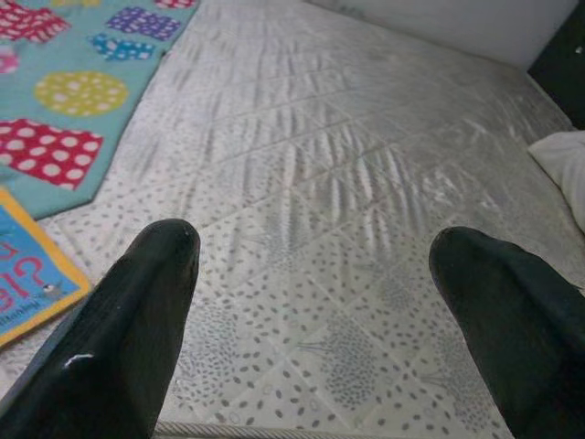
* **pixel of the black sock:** no black sock in view
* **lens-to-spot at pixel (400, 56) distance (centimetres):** 117.7
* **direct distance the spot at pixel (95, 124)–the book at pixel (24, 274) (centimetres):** 26.0
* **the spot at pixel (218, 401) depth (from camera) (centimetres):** 34.0
